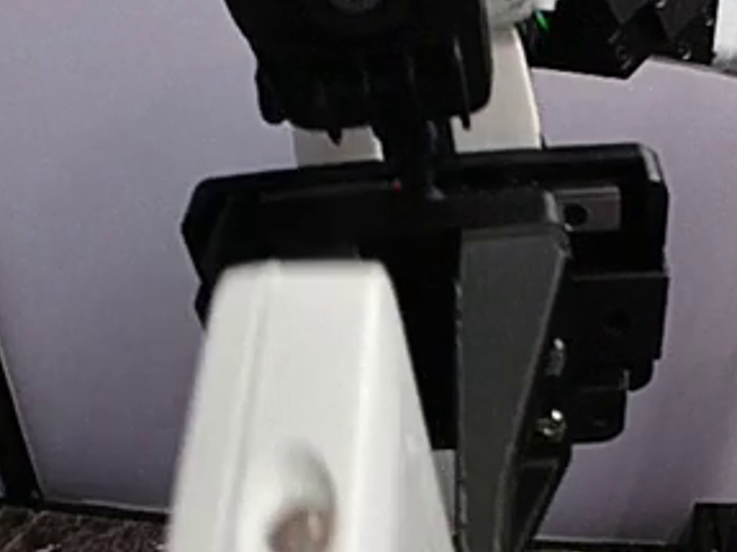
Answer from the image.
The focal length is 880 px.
> depth check: the spot at (466, 483) vs the spot at (96, 409), which is farther
the spot at (96, 409)
> Depth reading at the spot at (463, 137)? In mm, please.
194 millimetres
> From where this photo was taken, how far away is the spot at (674, 363)? In mm, please.
729 millimetres
> Estimate the camera's range to the spot at (537, 291). In mm, please.
152 millimetres
> Need depth of the spot at (109, 483) from the camera. In mm, please.
930 millimetres
> What depth does the camera see the spot at (201, 219) at? In mm, please.
185 millimetres
> How much is the distance from the spot at (109, 483) to the spot at (96, 409)? In mm, please.
97 millimetres
